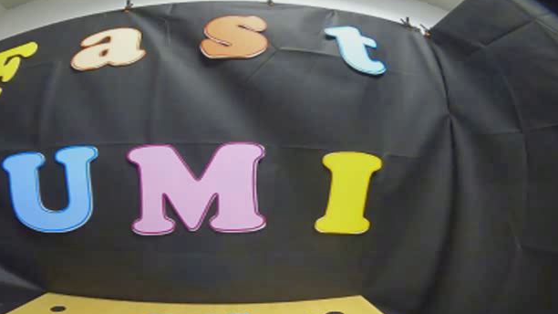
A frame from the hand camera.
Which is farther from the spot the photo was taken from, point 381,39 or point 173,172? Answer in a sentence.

Between point 381,39 and point 173,172, the one lying at greater depth is point 381,39.

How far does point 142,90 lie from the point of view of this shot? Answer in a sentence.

Measured from the camera, point 142,90 is 71.6 centimetres away.

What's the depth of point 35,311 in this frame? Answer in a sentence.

Seen from the camera, point 35,311 lies at a depth of 46.1 centimetres.

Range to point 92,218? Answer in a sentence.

From where the picture was taken, point 92,218 is about 67.7 centimetres away.

